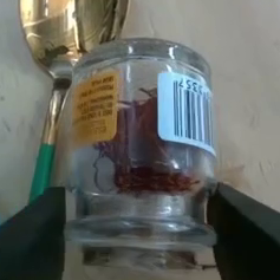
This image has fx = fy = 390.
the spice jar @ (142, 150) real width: 4.0 cm.
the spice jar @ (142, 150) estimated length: 5.7 cm.
